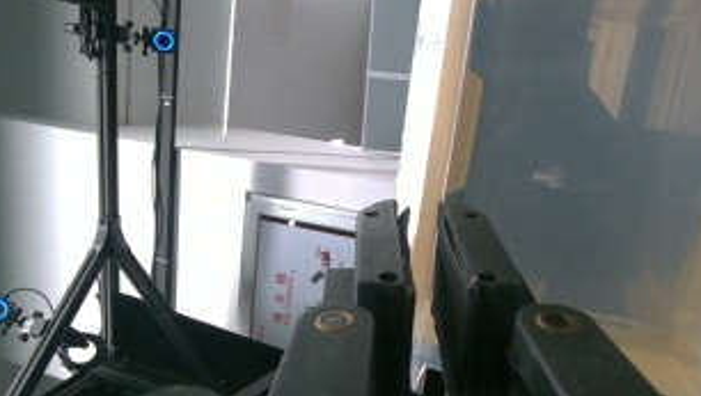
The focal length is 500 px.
(1) Where along the depth axis is the surface at (230, 115), counting from the camera? Answer in m.
Solution: Approx. 2.19 m
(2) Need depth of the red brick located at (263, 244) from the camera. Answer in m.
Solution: Can't see any red brick
(3) Depth of the tripod located at (104, 284) from the viewer? Answer in m.
Solution: Approx. 1.45 m
